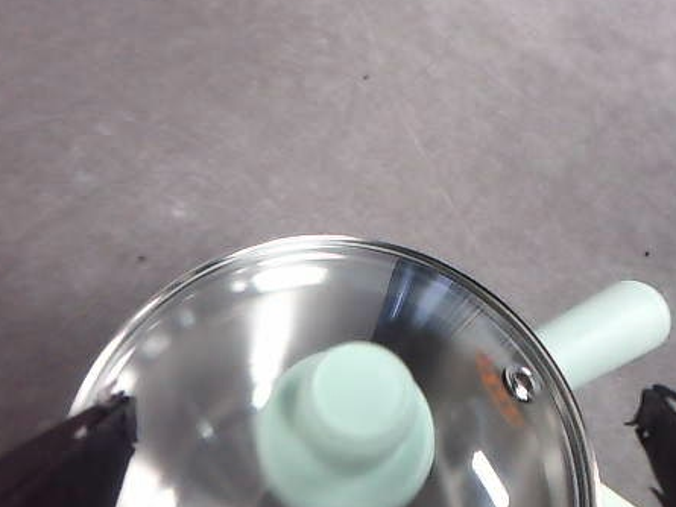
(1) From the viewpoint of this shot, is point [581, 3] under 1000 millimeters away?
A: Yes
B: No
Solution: A
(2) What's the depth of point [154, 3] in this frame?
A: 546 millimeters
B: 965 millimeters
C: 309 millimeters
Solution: A
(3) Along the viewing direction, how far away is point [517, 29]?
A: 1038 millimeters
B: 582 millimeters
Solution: B
